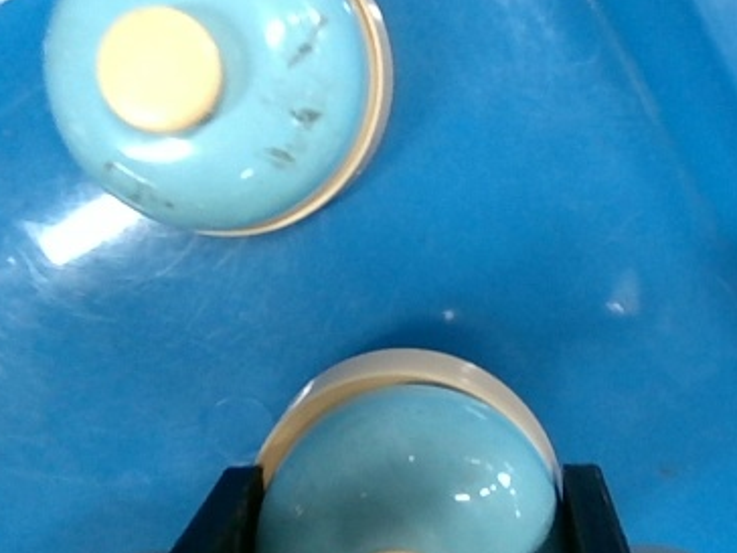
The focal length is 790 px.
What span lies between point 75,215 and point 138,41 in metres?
0.067

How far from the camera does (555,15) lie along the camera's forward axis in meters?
0.155

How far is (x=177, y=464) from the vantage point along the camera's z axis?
19.0 cm

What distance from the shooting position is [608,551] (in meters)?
0.122

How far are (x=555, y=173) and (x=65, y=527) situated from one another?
141 mm

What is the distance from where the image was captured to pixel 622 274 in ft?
0.540

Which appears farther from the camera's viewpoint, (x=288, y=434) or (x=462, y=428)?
(x=288, y=434)

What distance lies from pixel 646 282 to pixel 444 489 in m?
0.068

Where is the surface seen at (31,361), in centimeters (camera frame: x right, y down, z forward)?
(-7.6, 1.9, 19.0)

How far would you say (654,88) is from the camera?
0.152 meters

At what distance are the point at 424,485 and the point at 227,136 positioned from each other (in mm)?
65

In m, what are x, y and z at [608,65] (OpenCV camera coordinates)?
(0.050, -0.044, 0.155)

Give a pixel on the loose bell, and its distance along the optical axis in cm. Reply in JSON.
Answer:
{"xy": [215, 67], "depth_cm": 12.5}

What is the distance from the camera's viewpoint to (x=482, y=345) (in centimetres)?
17.3

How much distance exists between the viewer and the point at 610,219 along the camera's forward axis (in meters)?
0.162

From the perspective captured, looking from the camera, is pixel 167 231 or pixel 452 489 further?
pixel 167 231

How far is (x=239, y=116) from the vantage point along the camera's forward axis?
0.131 meters

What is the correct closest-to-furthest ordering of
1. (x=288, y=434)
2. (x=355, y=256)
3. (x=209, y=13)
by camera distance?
1. (x=209, y=13)
2. (x=288, y=434)
3. (x=355, y=256)
